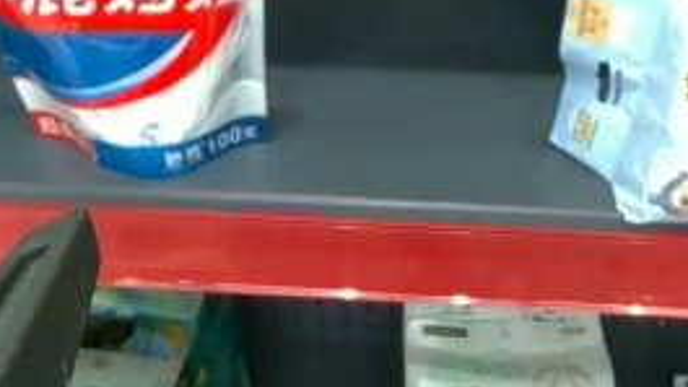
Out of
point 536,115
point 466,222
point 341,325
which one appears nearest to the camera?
point 466,222

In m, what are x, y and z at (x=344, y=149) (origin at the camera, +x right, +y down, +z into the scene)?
(0.000, -0.020, 0.430)

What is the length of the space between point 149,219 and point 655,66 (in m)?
0.231

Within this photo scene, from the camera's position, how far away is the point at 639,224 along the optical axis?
1.257 ft

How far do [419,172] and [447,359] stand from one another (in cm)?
30.6

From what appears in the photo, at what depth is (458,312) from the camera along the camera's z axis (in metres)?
0.710

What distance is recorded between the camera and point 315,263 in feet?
1.291

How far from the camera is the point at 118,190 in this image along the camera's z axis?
40.4 centimetres

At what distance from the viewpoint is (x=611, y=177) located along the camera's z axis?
405 mm

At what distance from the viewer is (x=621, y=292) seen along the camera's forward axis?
386 mm

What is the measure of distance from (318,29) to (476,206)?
0.651ft

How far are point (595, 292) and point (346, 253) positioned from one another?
4.53 inches

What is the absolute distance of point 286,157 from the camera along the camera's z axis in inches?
16.77

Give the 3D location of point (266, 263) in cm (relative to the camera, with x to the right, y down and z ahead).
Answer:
(-3.5, 3.3, 39.6)

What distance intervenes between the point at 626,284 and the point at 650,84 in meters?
0.088

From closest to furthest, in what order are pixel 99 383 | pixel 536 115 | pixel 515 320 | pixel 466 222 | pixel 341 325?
pixel 466 222 < pixel 536 115 < pixel 99 383 < pixel 515 320 < pixel 341 325

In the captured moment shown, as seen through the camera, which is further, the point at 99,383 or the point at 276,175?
the point at 99,383

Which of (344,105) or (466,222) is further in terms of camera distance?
(344,105)

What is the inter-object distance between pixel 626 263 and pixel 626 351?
1.458 ft

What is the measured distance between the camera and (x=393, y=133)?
0.442 meters

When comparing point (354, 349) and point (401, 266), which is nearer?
point (401, 266)

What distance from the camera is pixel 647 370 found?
0.787 m

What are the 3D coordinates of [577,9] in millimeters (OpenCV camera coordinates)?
(101, -78, 381)
